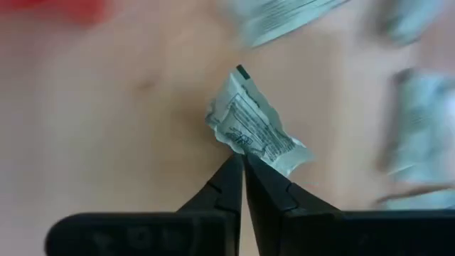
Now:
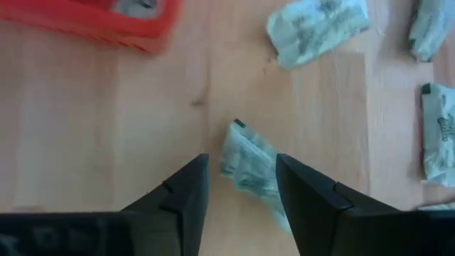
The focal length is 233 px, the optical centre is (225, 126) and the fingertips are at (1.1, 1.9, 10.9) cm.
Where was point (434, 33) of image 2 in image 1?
[420, 12]
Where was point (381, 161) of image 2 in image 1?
[347, 151]
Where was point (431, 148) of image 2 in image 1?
[400, 140]
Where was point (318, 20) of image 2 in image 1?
out of view
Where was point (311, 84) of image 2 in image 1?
[279, 65]
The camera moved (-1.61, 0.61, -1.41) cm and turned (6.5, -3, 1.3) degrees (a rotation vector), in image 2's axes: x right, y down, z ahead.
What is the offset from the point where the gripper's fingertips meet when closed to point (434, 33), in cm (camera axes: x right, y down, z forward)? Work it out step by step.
Same point in image 1: (420, 12)
Lens distortion: small
With the camera's turn undone = (420, 12) rotated by (-6.5, 3, -1.3) degrees = (429, 34)
Disparity in x = 429 − 434 = -5 px, too small to triangulate
Estimated depth ≈ 12.2 cm
Right of the camera ≈ 11.1 cm
Down from the camera ≈ -5.0 cm
From the fingertips = (right, down, depth) − fingertips = (11.1, -5.0, 12.2) − (1.1, 1.9, 10.9) = (10.0, -6.9, 1.3) cm
Would closing now pinch that exact spot? no
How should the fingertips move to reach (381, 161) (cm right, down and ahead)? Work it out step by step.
Same point in image 1: (347, 151)
Lens distortion: small
With the camera's turn undone = (347, 151) rotated by (-6.5, 3, -1.3) degrees = (366, 176)
Disparity in x = 366 − 381 = -15 px
Pixels from centre = 366 − 225 = 141 px
Depth = (focal length × move right − pixels from centre × move ahead) ÷ disparity = (233 × (-1.61) − 141 × (-1.41)) ÷ (-15) = (-375.13 − (-198.81)) ÷ (-15) = -176.32 ÷ (-15) = 11.8 cm
Right of the camera = (x − centre x) × depth ÷ focal length = (381 − 225) × 11.8 ÷ 233 = 7.9 cm
Down from the camera = (y − centre y) × depth ÷ focal length = (161 − 126) × 11.8 ÷ 233 = 1.8 cm
From the fingertips = (right, down, depth) − fingertips = (7.9, 1.8, 11.8) − (1.1, 1.9, 10.9) = (6.8, -0.1, 0.9) cm
Would closing now pinch that exact spot? no
